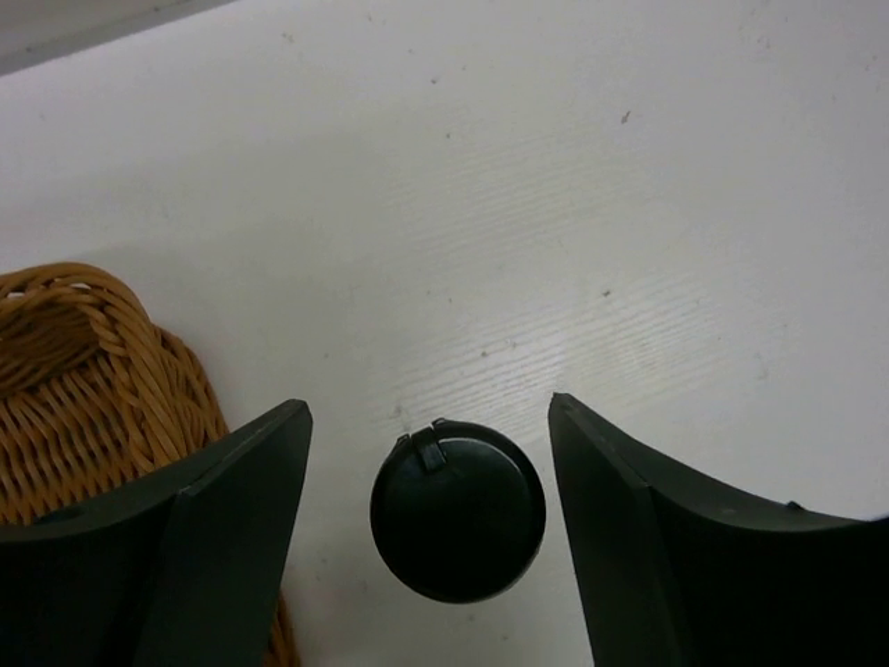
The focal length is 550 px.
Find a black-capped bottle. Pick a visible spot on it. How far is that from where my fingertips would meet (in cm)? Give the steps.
Where the fingertips would meet: at (428, 409), depth ~ 14.9 cm
Black-capped bottle: at (457, 510), depth ~ 12.5 cm
Forward = object depth - fingertip depth = 12.5 - 14.9 = -2.4 cm
Right of the fingertips ~ 0.7 cm
Down from the fingertips ~ 2.0 cm
Straight-line distance = sqrt(forward**2 + right**2 + down**2) = sqrt((-2.4)**2 + 0.7**2 + 2.0**2) = 3.2 cm
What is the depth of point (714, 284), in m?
0.243
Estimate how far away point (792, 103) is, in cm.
26.4
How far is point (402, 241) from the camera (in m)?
0.255
